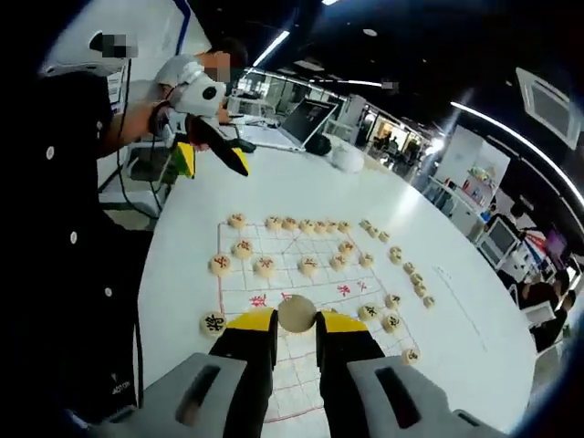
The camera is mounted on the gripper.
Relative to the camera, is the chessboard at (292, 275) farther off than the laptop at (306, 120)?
No

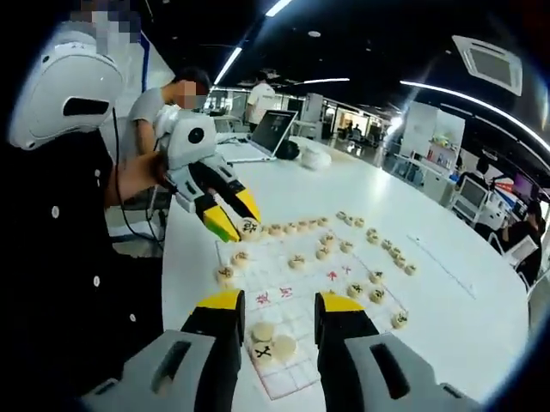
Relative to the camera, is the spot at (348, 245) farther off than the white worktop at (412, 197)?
No

